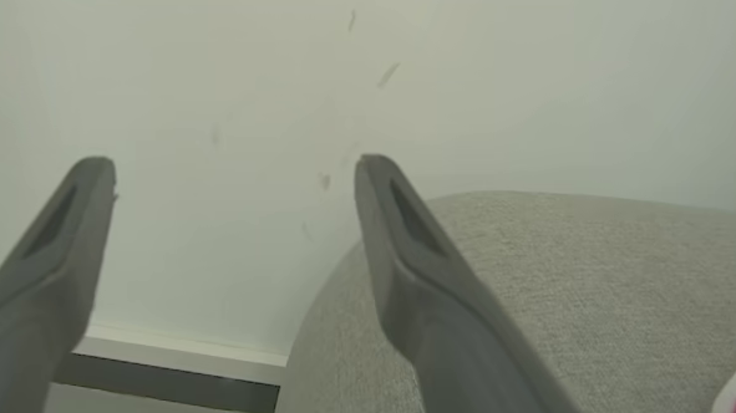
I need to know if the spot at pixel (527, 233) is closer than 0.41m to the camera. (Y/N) Y
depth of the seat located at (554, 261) ~0.268m
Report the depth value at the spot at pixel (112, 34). ~0.406m
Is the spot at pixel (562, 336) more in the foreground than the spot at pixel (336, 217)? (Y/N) Y
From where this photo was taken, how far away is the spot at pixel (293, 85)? ~0.436m
